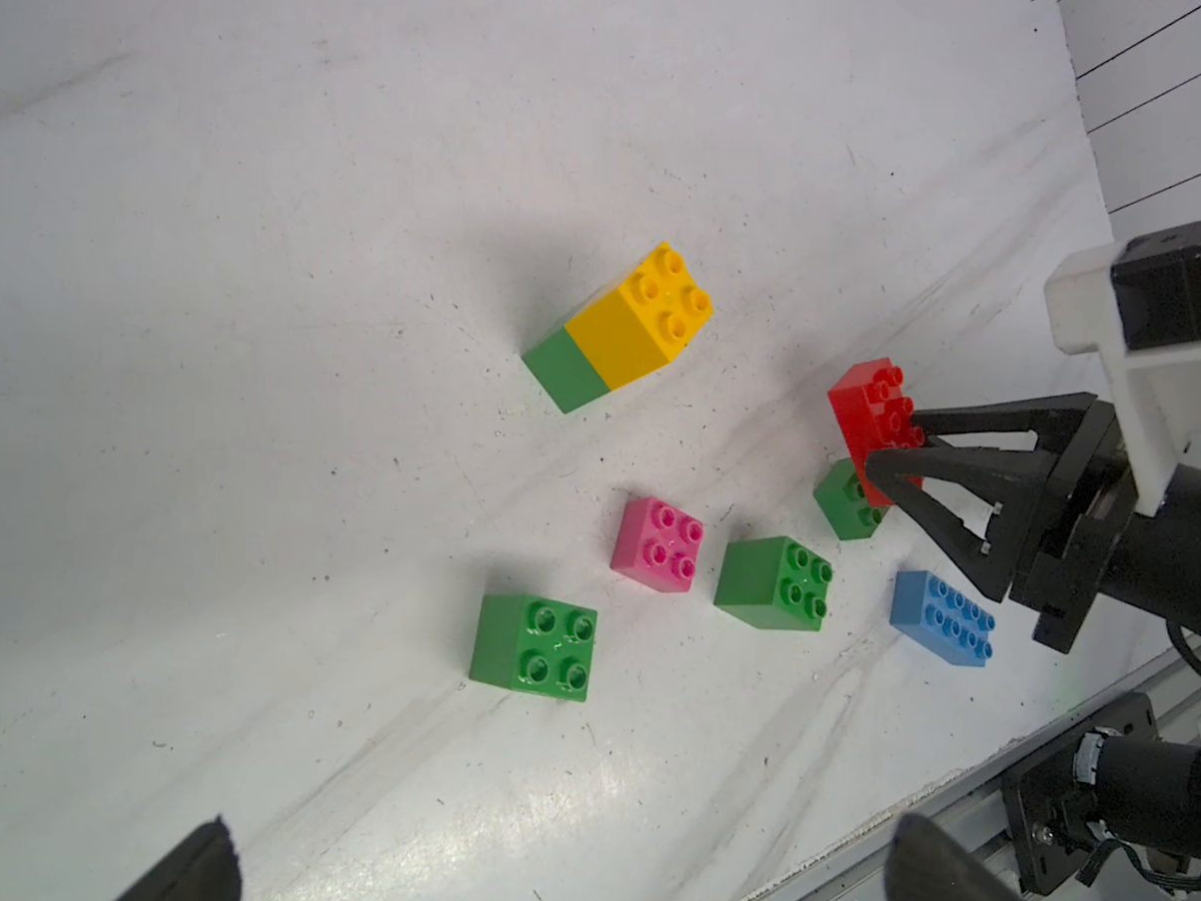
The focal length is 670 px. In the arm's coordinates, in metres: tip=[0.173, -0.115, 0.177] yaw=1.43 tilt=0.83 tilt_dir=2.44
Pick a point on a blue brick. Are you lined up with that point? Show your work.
Blue brick: at (931, 614)
Spot straight below the gripper: (297, 709)
Gap right in the picture ≈ 0.332 m
Gap up in the picture ≈ 0.030 m
Picture right, in the arm's axes = (cos(yaw), sin(yaw)) = (cos(1.43), sin(1.43)) = (0.140, 0.990)
Picture up, in the arm's axes = (-sin(yaw), cos(yaw)) = (-0.990, 0.140)
Move = gap right * picture right + gap up * picture up = 0.332 * (0.140, 0.990) + 0.030 * (-0.990, 0.140) = (0.017, 0.333) m
Target = tip + move = (0.173, -0.115) + (0.017, 0.333) = (0.190, 0.218) m
Length of the move = sqrt(0.017^2 + 0.333^2) = 0.333 m
Lined up (within 0.02 m)? 0.333 >= 0.02, so no
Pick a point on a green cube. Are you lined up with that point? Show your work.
Green cube: at (532, 634)
Spot straight below the gripper: (297, 709)
Gap right in the picture ≈ 0.070 m
Gap up in the picture ≈ 0.023 m
Picture right, in the arm's axes = (cos(yaw), sin(yaw)) = (cos(1.43), sin(1.43)) = (0.140, 0.990)
Picture up, in the arm's axes = (-sin(yaw), cos(yaw)) = (-0.990, 0.140)
Move = gap right * picture right + gap up * picture up = 0.070 * (0.140, 0.990) + 0.023 * (-0.990, 0.140) = (-0.013, 0.073) m
Target = tip + move = (0.173, -0.115) + (-0.013, 0.073) = (0.160, -0.042) m
Length of the move = sqrt((-0.013)^2 + 0.073^2) = 0.074 m
Lined up (within 0.02 m)? 0.074 >= 0.02, so no
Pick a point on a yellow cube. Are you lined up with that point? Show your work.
Yellow cube: at (644, 319)
Spot straight below the gripper: (297, 709)
Gap right in the picture ≈ 0.092 m
Gap up in the picture ≈ 0.124 m
Picture right, in the arm's axes = (cos(yaw), sin(yaw)) = (cos(1.43), sin(1.43)) = (0.140, 0.990)
Picture up, in the arm's axes = (-sin(yaw), cos(yaw)) = (-0.990, 0.140)
Move = gap right * picture right + gap up * picture up = 0.092 * (0.140, 0.990) + 0.124 * (-0.990, 0.140) = (-0.110, 0.108) m
Target = tip + move = (0.173, -0.115) + (-0.110, 0.108) = (0.063, -0.007) m
Length of the move = sqrt((-0.110)^2 + 0.108^2) = 0.154 m
Lined up (within 0.02 m)? 0.154 >= 0.02, so no
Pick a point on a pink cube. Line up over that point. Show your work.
Pink cube: at (657, 547)
Spot straight below the gripper: (297, 709)
Gap right in the picture ≈ 0.141 m
Gap up in the picture ≈ 0.056 m
Picture right, in the arm's axes = (cos(yaw), sin(yaw)) = (cos(1.43), sin(1.43)) = (0.140, 0.990)
Picture up, in the arm's axes = (-sin(yaw), cos(yaw)) = (-0.990, 0.140)
Move = gap right * picture right + gap up * picture up = 0.141 * (0.140, 0.990) + 0.056 * (-0.990, 0.140) = (-0.036, 0.147) m
Target = tip + move = (0.173, -0.115) + (-0.036, 0.147) = (0.137, 0.032) m
Length of the move = sqrt((-0.036)^2 + 0.147^2) = 0.151 m
Lined up before moving (within 0.02 m)? 0.151 >= 0.02, so no
